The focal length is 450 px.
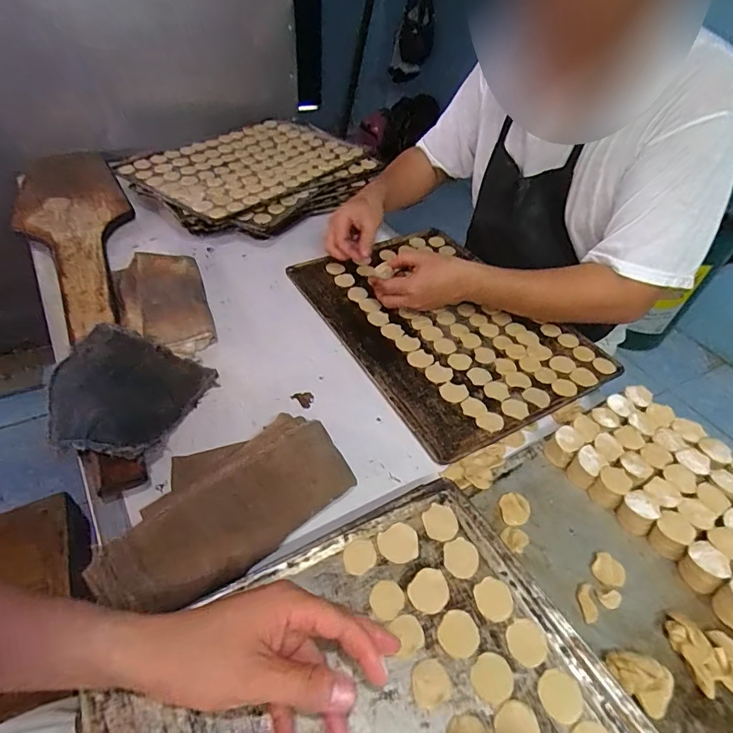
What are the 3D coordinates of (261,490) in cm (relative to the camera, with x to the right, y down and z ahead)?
(-10.5, 12.4, 45.3)

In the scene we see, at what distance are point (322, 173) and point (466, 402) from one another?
61.1 centimetres

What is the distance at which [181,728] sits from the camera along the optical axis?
309mm

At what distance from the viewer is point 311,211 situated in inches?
34.84

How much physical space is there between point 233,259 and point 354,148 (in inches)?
16.81

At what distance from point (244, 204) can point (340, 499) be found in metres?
0.58

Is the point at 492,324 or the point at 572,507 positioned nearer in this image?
the point at 572,507

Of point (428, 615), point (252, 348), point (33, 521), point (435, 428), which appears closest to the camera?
point (428, 615)

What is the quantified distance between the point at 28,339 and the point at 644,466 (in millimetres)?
1448

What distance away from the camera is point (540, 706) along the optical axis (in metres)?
0.33

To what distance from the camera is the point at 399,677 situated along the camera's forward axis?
34.2cm

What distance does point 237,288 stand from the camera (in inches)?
29.32

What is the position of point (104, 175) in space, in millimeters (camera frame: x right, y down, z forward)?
(-521, -380, 898)

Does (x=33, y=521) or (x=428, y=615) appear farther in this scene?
(x=33, y=521)

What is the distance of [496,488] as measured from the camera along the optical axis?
502 millimetres

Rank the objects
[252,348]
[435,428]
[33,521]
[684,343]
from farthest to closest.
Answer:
[684,343], [33,521], [252,348], [435,428]

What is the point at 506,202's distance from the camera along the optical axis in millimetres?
739

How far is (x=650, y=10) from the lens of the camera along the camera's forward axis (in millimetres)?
579

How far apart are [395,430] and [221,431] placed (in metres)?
0.21

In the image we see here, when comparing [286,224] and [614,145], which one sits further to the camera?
[286,224]

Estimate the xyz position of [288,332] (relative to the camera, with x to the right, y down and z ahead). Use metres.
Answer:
(-0.116, -0.050, 0.668)

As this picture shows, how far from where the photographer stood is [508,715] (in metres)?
0.33

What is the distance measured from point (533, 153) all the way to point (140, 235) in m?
0.70
